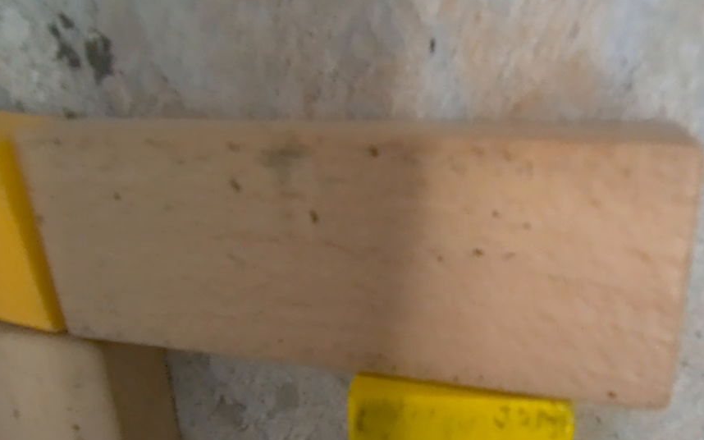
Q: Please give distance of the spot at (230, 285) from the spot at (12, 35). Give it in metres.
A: Roughly 0.052 metres.
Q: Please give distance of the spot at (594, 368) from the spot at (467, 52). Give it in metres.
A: Roughly 0.040 metres.
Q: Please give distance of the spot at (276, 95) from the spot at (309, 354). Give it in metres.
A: Roughly 0.035 metres.
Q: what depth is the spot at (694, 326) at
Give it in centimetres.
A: Roughly 6.6 centimetres.
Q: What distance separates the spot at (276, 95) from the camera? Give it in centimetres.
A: Maybe 8.4 centimetres.
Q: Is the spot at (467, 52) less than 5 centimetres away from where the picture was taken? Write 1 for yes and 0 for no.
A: 0
